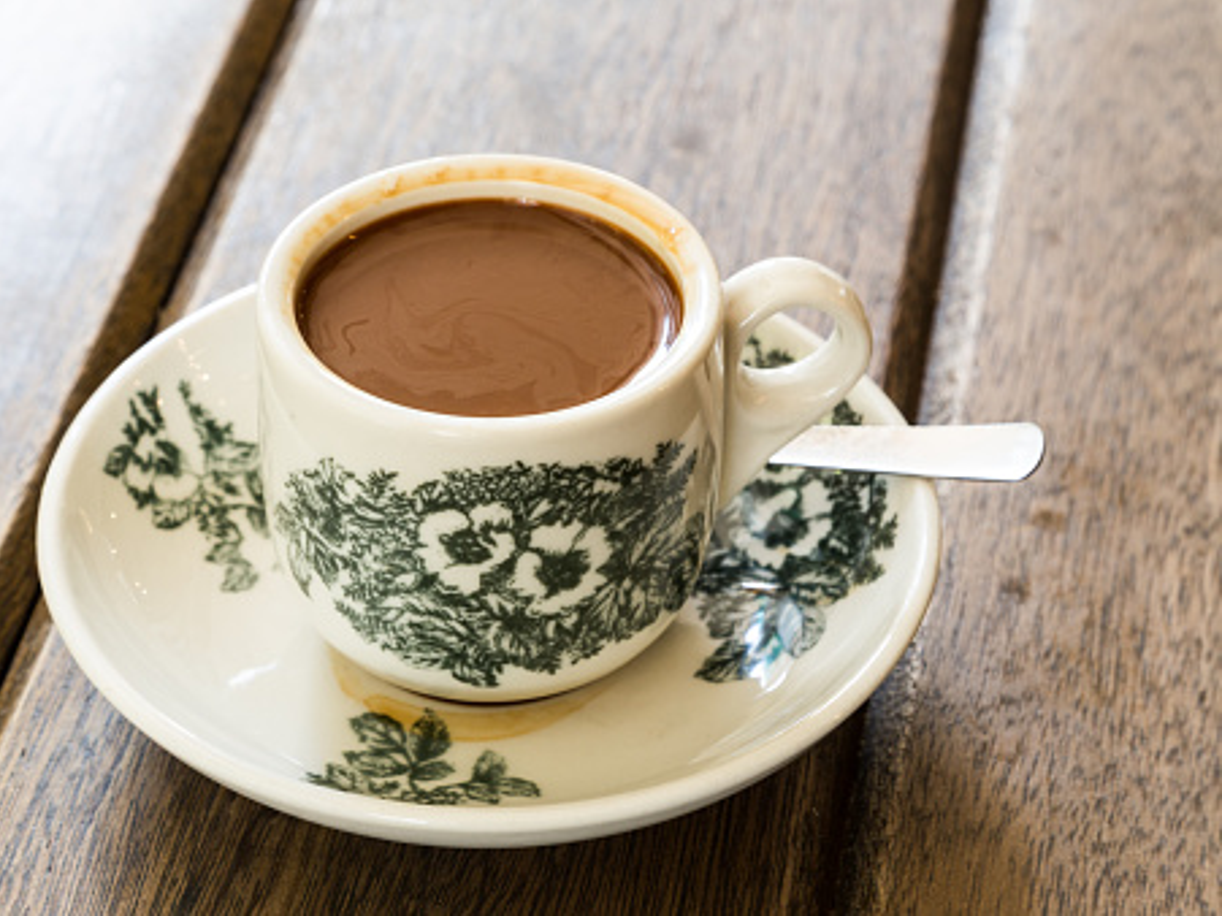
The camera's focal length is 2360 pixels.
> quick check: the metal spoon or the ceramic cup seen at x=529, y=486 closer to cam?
the ceramic cup
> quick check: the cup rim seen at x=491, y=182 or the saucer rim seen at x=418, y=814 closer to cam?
the saucer rim
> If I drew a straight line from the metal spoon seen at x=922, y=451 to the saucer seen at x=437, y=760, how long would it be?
around 101mm
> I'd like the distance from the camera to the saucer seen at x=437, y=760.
around 374mm
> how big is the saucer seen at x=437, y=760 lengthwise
around 138mm
